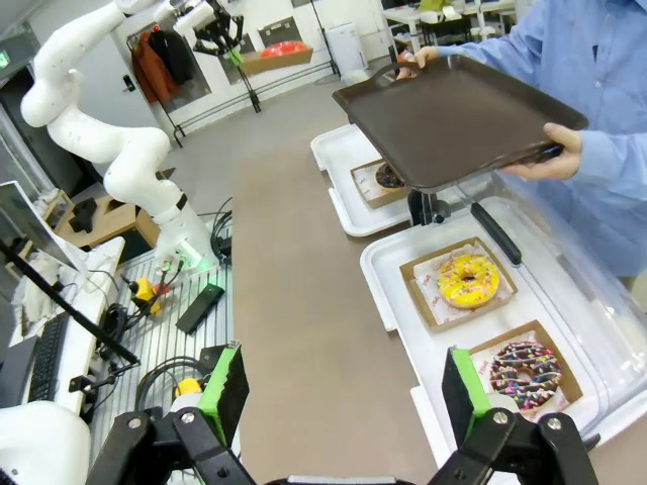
1. What's the z-distance of point column 37, row 414 from the camera, in m? Reply in plain English.
I'd estimate 0.30 metres.
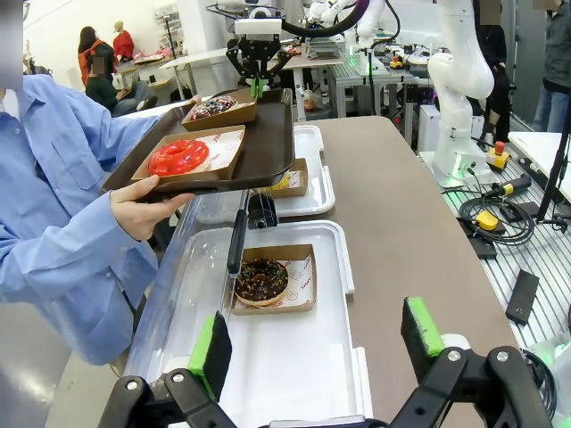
2. What's the z-distance of point column 198, row 245 from the camera, in m? Reply in plain English.
I'd estimate 0.61 metres.
